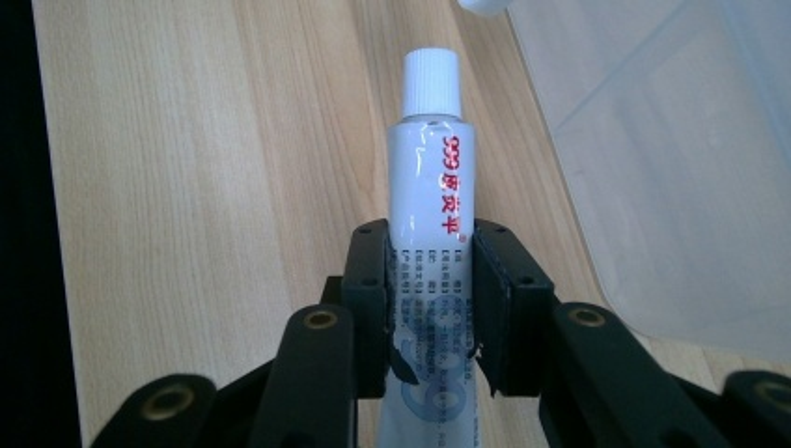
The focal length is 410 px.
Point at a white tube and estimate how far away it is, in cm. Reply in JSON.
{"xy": [430, 215], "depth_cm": 8.9}
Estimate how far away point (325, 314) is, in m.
0.071
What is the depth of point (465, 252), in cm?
9.0
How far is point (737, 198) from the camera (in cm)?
16.8
